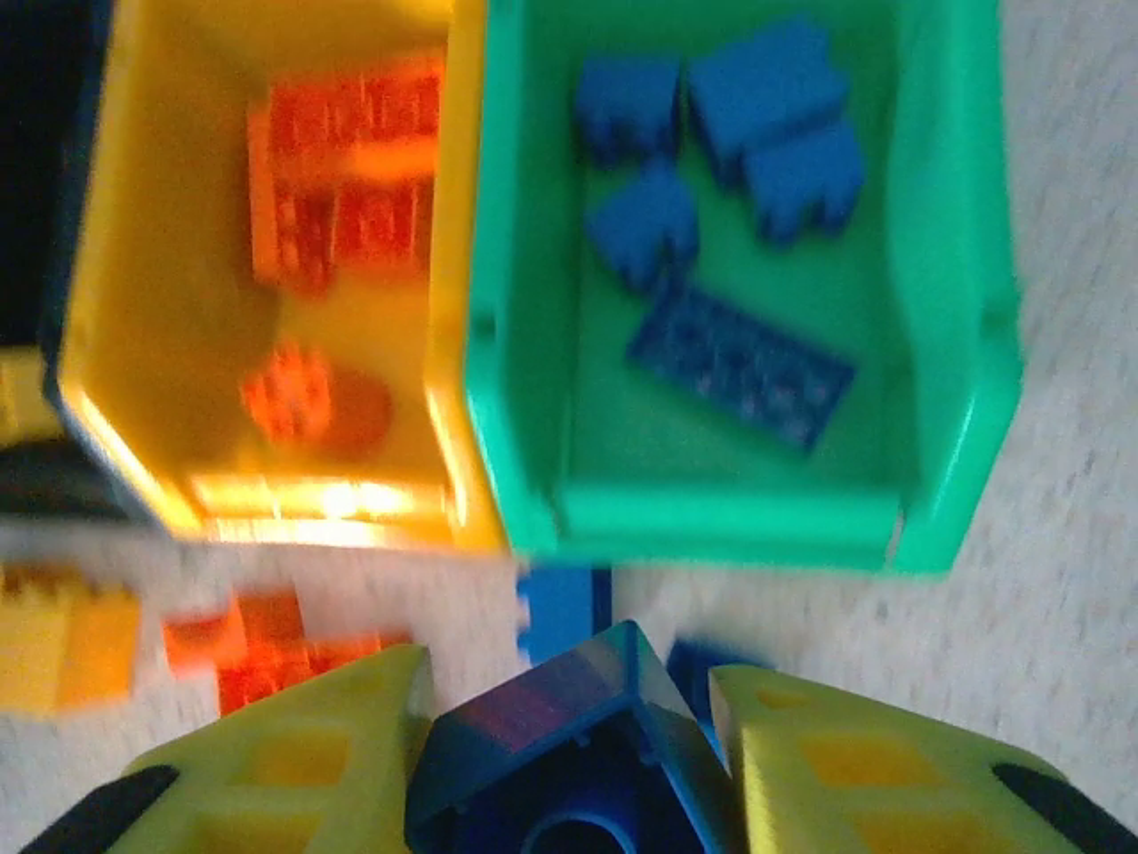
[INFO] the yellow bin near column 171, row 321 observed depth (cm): 22.1
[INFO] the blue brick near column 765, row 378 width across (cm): 2.9
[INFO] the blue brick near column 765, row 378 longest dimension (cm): 6.2
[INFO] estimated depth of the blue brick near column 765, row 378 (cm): 20.6
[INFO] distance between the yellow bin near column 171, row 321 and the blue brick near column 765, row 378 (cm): 18.7
